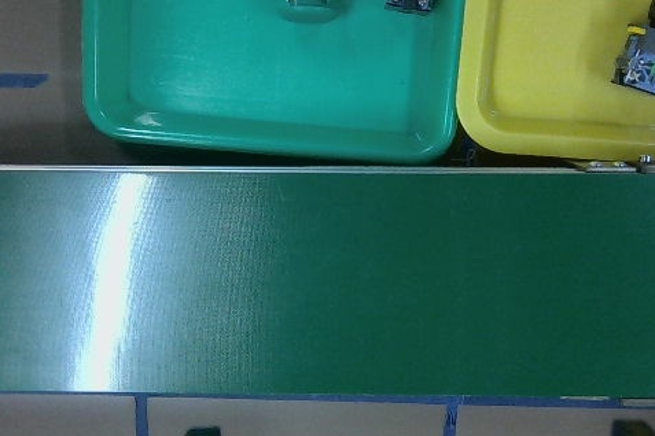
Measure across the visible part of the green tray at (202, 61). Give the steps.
Physical size ≈ 25.1 cm
Edges: (84, 21), (462, 21)
Apparent size = 462 - 84 = 378 px
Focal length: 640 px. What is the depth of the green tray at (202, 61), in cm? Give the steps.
Distance = focal length * physical size / apparent size = 640 * 25.1 / 378 = 42.5 cm
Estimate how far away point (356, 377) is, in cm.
42.2
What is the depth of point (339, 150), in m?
0.435
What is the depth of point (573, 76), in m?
0.448
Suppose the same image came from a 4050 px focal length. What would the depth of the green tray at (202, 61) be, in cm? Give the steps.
Distance = focal length * physical size / apparent size = 4050 * 25.1 / 378 = 268.9 cm
